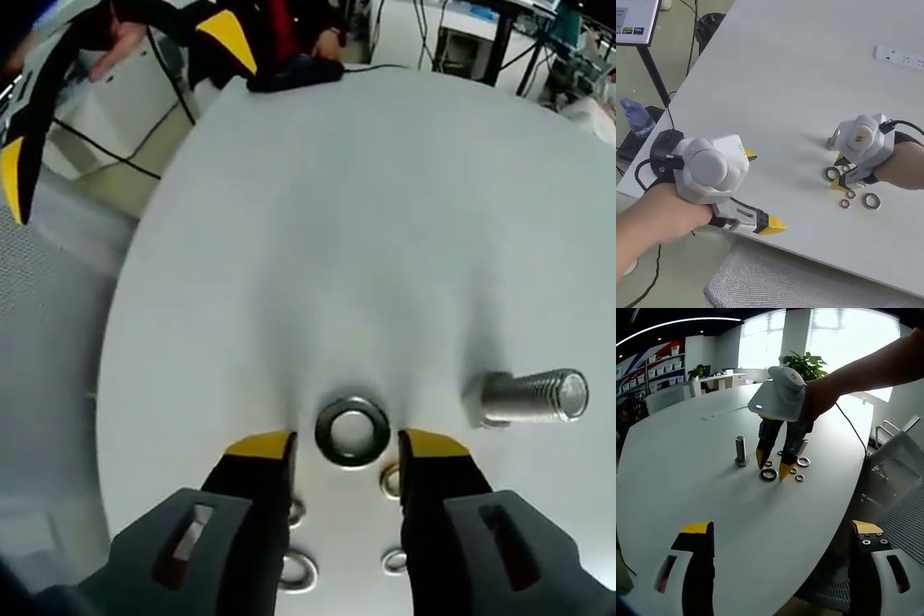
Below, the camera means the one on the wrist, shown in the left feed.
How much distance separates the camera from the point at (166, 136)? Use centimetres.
152.2
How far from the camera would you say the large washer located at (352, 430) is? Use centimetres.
12.0
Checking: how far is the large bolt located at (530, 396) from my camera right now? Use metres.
0.070
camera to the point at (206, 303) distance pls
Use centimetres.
15.3
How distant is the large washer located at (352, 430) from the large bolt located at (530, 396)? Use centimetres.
8.2
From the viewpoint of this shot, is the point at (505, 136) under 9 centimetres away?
Nope
